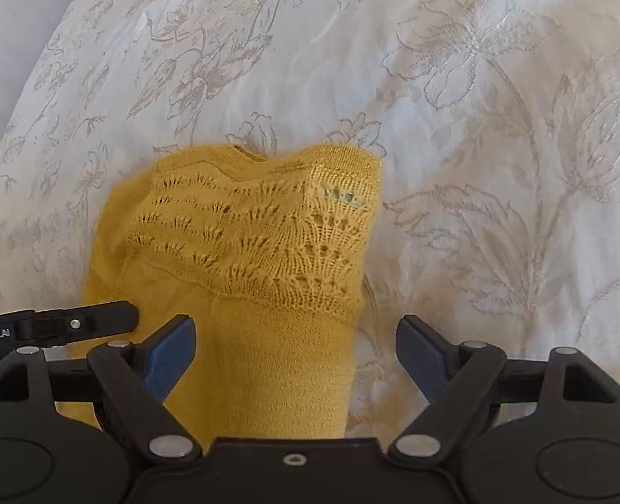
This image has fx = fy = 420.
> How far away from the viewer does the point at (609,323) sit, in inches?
4.1 inches, roughly.
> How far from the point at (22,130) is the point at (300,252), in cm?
That's roughly 73.3 centimetres.
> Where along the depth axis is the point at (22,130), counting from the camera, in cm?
I'd estimate 60.9 centimetres.
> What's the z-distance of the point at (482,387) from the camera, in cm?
The point at (482,387) sits about 7.4 centimetres away.
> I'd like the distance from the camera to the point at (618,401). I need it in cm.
6.1 centimetres.
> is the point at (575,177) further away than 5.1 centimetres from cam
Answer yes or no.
yes
